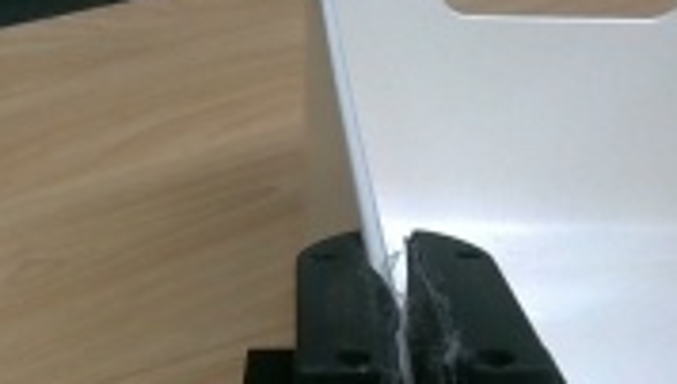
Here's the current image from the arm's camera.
Estimate depth: the spot at pixel column 515, row 226.
30.8 cm
farther from camera: the spot at pixel column 465, row 351 or the spot at pixel column 96, row 176?
the spot at pixel column 96, row 176
How far back from the lens is the spot at pixel column 587, row 241?
30.7 cm
is the spot at pixel column 656, row 165 further away than 20 cm from cam
yes
For this image, determine the depth of the spot at pixel column 629, row 169.
30.5 cm
Can you tell how far the spot at pixel column 237, row 382 is from the camera?
26.4 cm
Report the point-to-point distance between the spot at pixel column 629, row 169 and the spot at pixel column 237, row 382.
16.0 cm
